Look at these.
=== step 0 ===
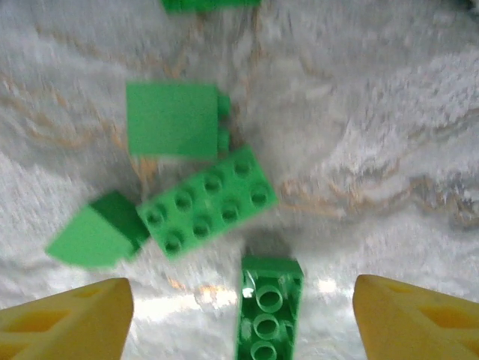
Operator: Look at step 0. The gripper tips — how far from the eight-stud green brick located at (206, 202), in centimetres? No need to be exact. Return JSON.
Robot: {"estimate_cm": 6}
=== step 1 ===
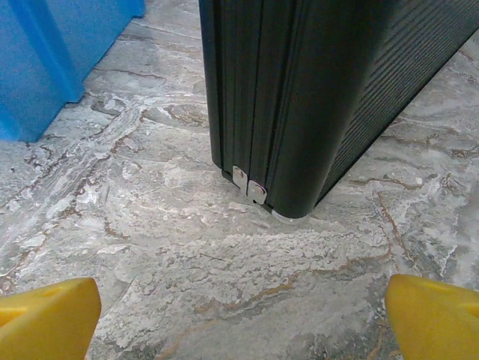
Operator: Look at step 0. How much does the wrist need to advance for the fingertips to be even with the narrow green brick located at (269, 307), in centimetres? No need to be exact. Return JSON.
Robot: {"estimate_cm": 4}
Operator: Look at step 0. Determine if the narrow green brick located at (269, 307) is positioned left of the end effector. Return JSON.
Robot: {"estimate": false}
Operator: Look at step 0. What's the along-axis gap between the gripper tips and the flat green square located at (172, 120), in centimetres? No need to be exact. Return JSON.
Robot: {"estimate_cm": 5}
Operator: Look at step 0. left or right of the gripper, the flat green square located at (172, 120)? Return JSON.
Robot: {"estimate": "left"}
